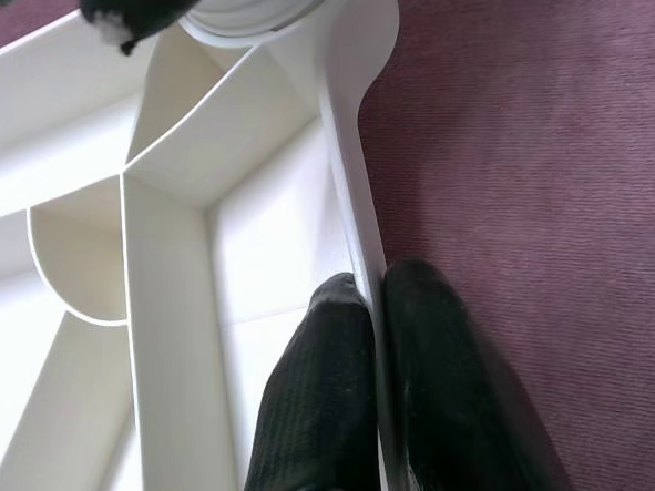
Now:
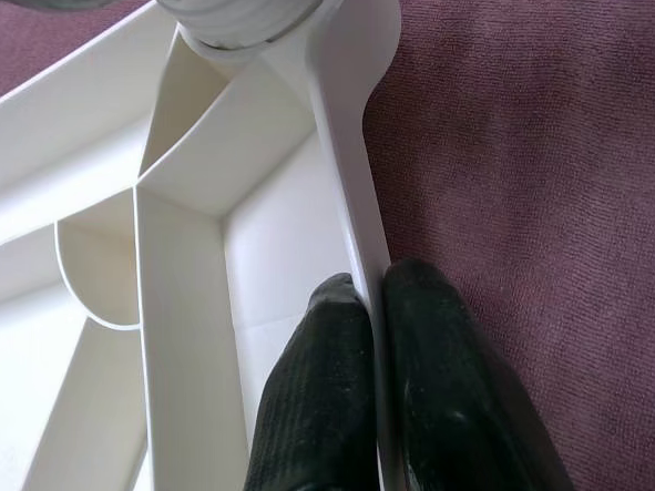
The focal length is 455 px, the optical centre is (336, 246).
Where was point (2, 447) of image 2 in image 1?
out of view
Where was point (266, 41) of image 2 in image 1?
moved
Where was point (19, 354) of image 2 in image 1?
out of view
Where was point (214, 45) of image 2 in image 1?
moved
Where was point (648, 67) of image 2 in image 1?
out of view
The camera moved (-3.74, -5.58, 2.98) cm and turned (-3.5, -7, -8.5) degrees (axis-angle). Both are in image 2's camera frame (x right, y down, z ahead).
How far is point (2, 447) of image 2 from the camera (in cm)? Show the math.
In image 1: out of view, so can't triangulate
Depth by eye ≈ 19.6 cm
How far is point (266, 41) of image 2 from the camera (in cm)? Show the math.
In image 1: it moved, so can't triangulate
Depth by eye ≈ 9.5 cm
